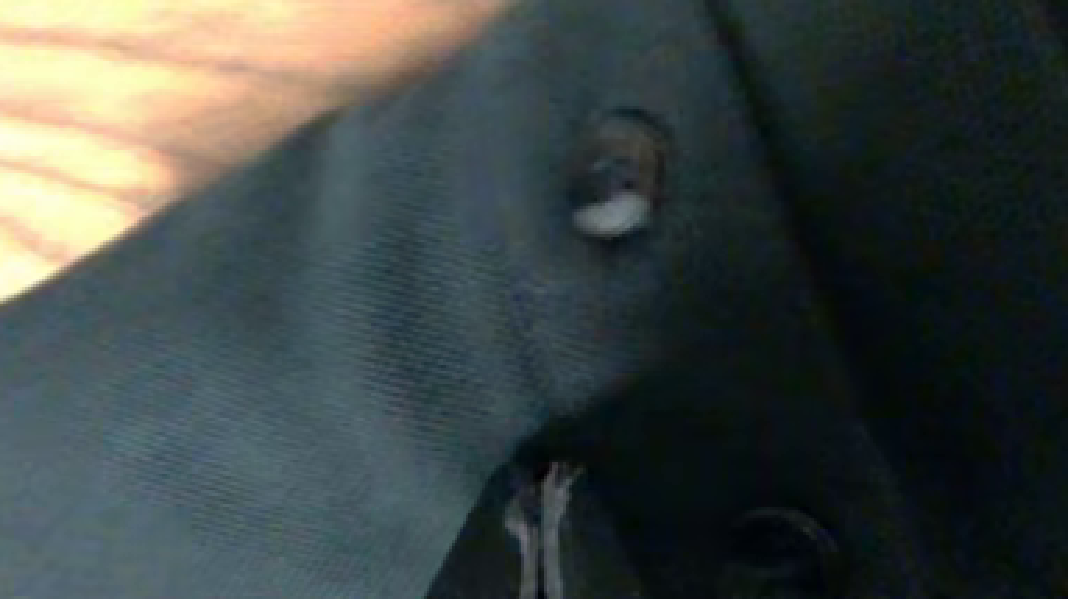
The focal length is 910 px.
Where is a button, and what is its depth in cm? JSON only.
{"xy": [782, 572], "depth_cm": 8.9}
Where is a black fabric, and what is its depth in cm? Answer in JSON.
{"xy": [1010, 319], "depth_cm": 9.0}
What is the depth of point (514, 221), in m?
0.10
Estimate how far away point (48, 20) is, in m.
0.19
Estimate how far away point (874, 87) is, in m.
0.09
